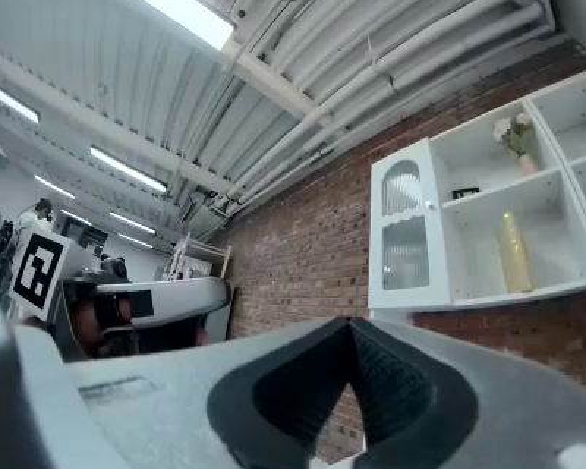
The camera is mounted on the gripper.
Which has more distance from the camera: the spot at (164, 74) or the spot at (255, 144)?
That would be the spot at (255, 144).

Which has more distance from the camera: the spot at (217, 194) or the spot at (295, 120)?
That would be the spot at (217, 194).

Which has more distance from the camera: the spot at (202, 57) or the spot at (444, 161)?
That would be the spot at (202, 57).

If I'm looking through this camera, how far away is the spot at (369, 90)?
Looks like 4.4 feet.

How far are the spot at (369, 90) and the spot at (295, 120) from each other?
That's roughly 3.2 feet.

